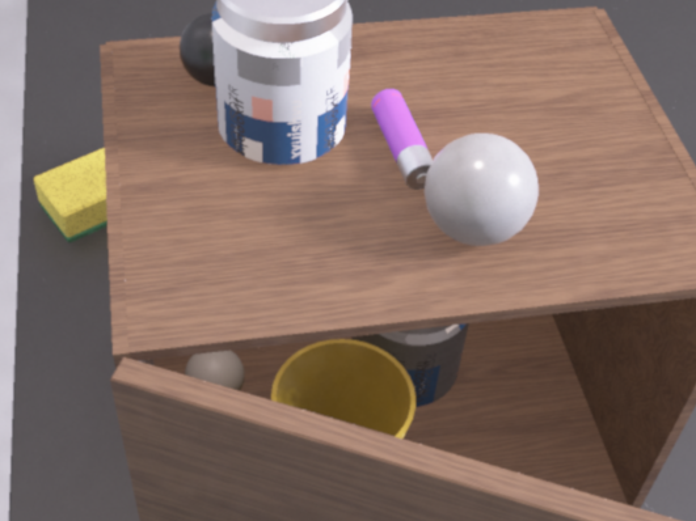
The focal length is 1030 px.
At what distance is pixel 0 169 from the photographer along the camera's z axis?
2.205 metres

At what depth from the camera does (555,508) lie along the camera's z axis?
438mm

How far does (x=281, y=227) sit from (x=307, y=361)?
0.166 m

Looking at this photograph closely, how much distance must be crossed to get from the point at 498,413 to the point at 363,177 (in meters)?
0.264

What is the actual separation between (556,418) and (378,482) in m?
0.321

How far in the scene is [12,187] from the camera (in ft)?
7.120

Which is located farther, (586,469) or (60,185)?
(60,185)

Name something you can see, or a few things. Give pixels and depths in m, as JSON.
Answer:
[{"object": "jar", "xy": [282, 56], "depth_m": 0.510}, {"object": "battery", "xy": [403, 138], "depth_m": 0.565}, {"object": "ball", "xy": [481, 189], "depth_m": 0.497}]

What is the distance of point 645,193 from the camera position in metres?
0.571

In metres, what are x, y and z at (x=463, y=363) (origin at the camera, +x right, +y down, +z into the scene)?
(0.087, 0.078, 0.783)

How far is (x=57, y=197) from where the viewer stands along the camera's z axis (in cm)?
84.1

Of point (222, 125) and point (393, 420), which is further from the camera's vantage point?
point (393, 420)

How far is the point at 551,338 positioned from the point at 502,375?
0.055 m

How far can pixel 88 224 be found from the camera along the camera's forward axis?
33.55 inches

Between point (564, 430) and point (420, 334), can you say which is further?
point (564, 430)

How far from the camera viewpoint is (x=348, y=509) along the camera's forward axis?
1.610 ft

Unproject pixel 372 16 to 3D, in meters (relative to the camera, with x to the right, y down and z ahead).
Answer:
(0.026, -0.256, 1.088)

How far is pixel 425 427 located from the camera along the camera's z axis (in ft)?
2.437
